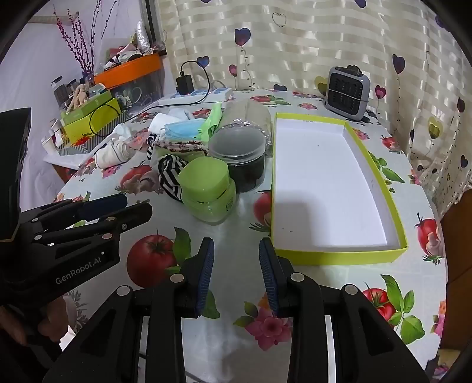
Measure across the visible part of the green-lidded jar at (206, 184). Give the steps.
Real size ≈ 7.2 cm
Edge pixels: (201, 157), (214, 222)
Size in the image = √((214 - 201)² + (222 - 157)²) = 66 px
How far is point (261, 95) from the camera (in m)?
0.510
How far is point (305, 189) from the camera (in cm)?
22.5
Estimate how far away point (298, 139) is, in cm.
30.5
